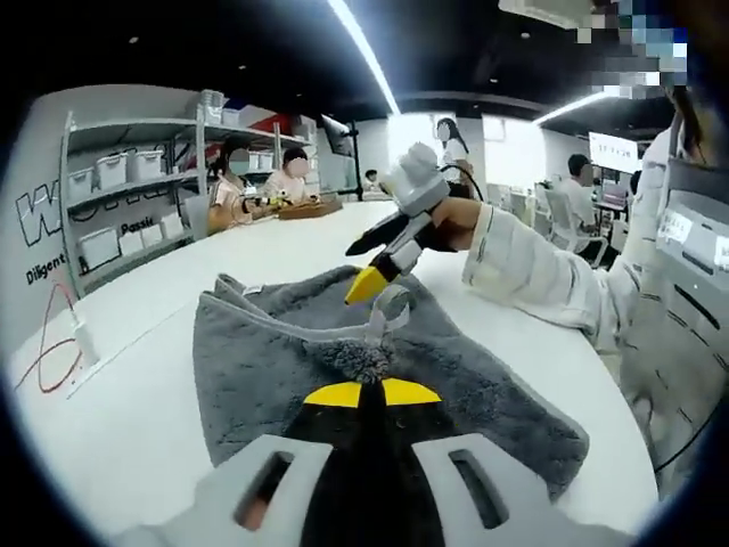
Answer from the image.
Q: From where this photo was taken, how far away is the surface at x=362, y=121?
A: Somewhere near 509.2 centimetres.
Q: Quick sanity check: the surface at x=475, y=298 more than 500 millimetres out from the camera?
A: no
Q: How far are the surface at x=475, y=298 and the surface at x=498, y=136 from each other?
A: About 594.0 centimetres, straight-line.
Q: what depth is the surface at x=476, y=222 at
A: About 26.6 centimetres from the camera.
